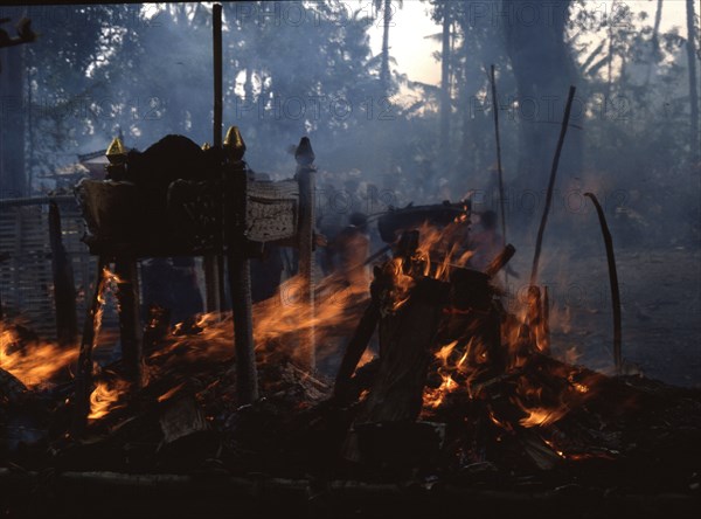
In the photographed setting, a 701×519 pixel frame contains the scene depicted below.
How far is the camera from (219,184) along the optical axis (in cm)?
359

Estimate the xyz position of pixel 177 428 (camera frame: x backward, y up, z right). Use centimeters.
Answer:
(-361, -101, -104)

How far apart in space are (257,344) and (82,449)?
1.77 meters

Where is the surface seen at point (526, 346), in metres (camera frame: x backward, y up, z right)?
(-4.50, -0.65, 1.31)

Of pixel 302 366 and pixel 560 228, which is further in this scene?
pixel 560 228

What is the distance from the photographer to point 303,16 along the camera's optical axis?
148ft

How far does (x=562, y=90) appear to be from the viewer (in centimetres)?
2645

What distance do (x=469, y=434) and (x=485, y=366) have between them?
0.68 metres

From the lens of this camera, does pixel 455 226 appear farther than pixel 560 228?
No

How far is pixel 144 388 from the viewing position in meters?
4.38

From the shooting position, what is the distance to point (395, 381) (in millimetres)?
3557

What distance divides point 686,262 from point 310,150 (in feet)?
55.3

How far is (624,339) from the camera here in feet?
39.5

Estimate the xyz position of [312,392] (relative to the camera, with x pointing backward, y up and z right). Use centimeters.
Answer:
(-457, -101, -29)

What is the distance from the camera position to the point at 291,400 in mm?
4047

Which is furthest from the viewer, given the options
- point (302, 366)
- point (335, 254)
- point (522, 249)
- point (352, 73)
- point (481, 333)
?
point (352, 73)

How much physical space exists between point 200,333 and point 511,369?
8.71 feet

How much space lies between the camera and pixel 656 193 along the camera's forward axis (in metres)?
25.8

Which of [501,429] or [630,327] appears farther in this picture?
[630,327]

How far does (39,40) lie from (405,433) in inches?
1152

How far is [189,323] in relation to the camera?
18.6 ft

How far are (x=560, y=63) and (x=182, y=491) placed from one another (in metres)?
26.8

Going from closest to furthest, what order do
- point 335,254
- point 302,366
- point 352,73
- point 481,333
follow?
point 481,333 → point 302,366 → point 335,254 → point 352,73
